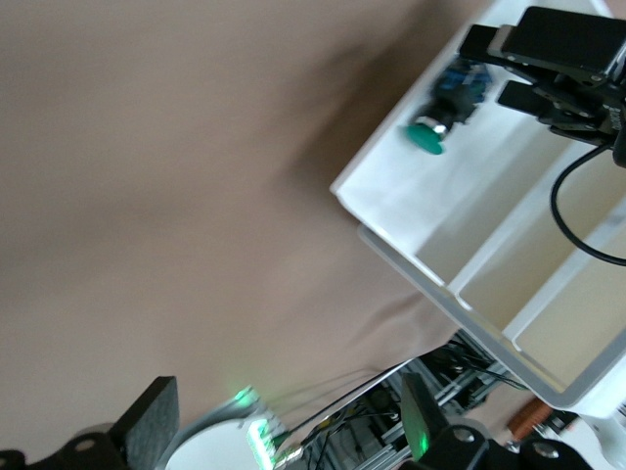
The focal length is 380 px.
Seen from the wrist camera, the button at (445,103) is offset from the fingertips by 12.5 cm to the right.
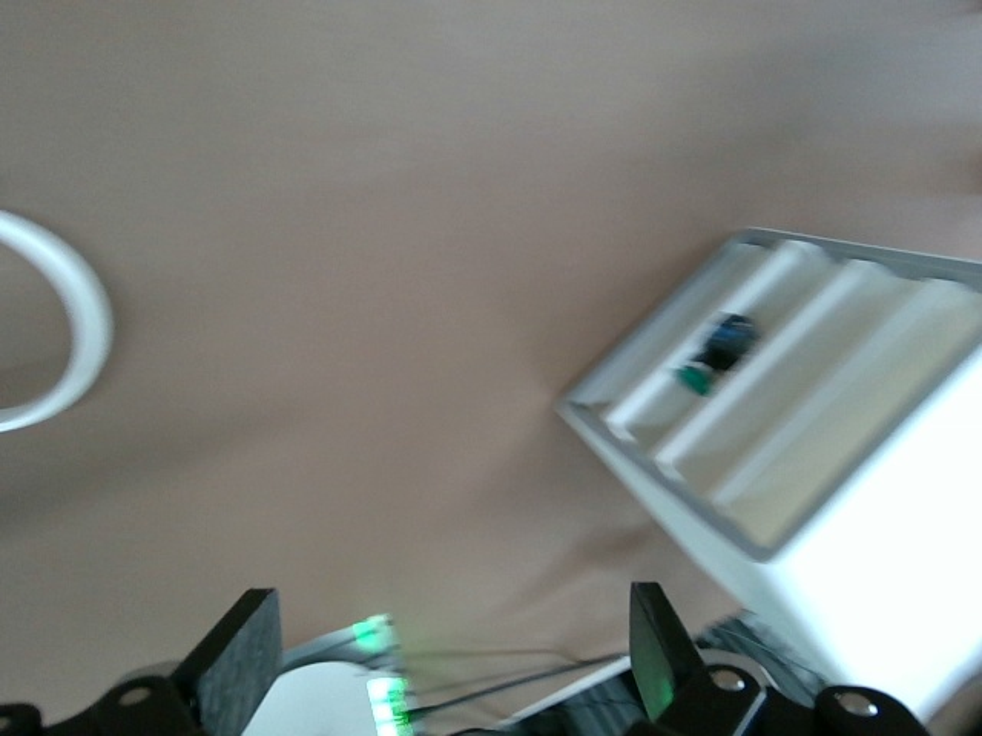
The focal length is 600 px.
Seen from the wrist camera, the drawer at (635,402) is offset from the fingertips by 13.9 cm to the right.
